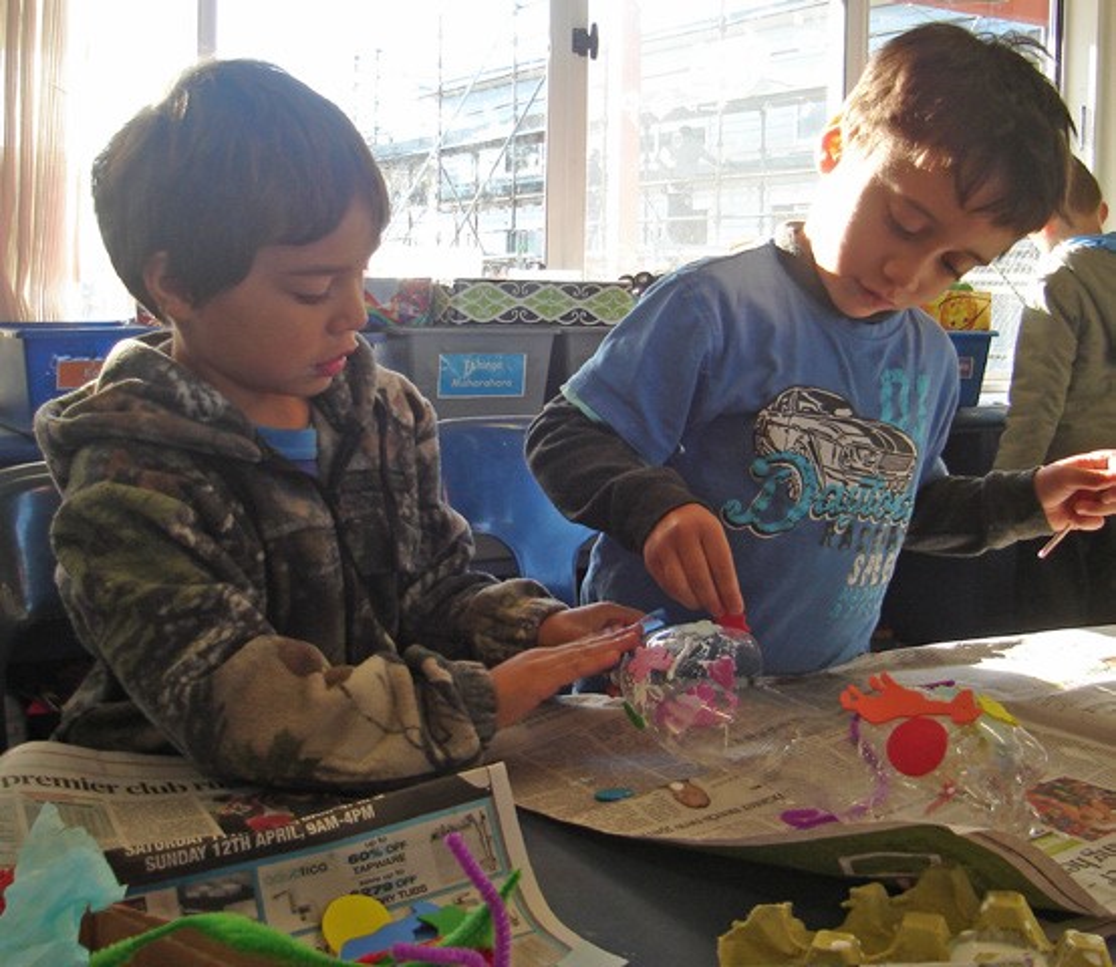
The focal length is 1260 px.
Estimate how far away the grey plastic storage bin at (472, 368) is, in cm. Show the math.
Endpoints: (367, 336), (555, 336)
Real span ≈ 30.3 cm
Apparent span = 555 - 367 = 188 px
Depth = focal length · real span / apparent span = 1260 · 30.3 / 188 = 203.1 cm
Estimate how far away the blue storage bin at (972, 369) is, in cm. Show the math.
Endpoints: (964, 330), (974, 406)
Real span ≈ 16.5 cm
Apparent span = √((974 - 964)² + (406 - 330)²) = 77 px
Depth = focal length · real span / apparent span = 1260 · 16.5 / 77 = 270.0 cm
